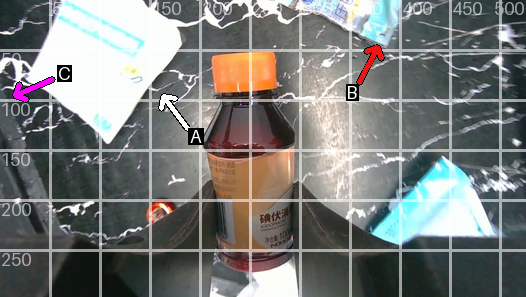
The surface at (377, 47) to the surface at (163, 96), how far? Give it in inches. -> The 3D distance between the surface at (377, 47) and the surface at (163, 96) comes to 7.0 in.
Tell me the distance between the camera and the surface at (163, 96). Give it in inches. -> The camera is separated from the surface at (163, 96) by 9.4 in.
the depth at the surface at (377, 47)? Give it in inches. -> From the viewpoint of this photo, the surface at (377, 47) is 8.6 in away.
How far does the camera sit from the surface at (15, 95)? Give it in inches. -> Seen from the camera, the surface at (15, 95) lies at a depth of 9.8 in.
